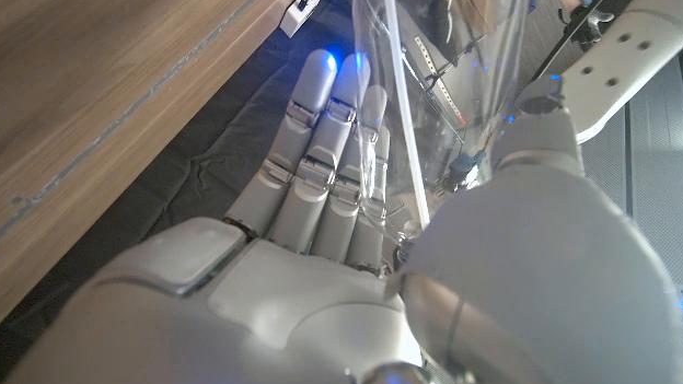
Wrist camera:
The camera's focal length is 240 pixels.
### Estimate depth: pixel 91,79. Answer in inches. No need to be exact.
Depth: 10 inches.

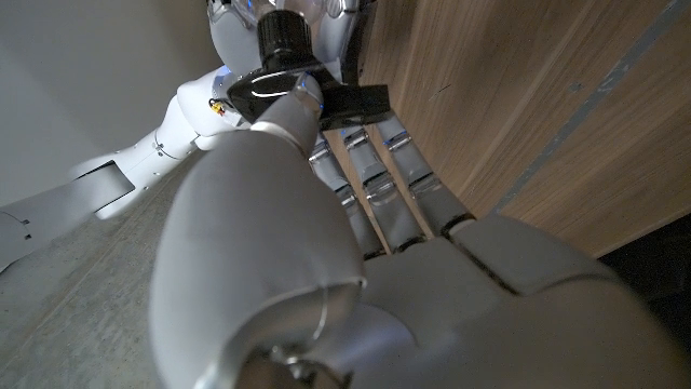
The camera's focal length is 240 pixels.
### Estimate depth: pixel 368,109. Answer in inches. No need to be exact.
Depth: 6 inches.

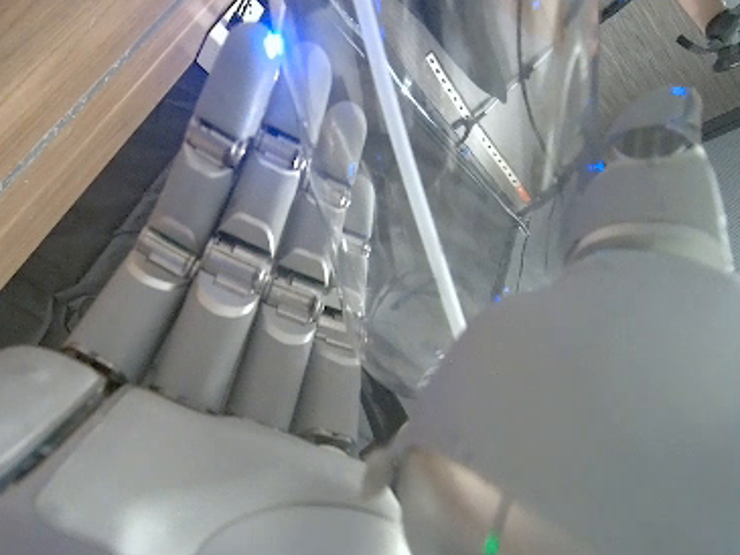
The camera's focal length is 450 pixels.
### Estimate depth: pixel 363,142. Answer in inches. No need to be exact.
Depth: 4 inches.

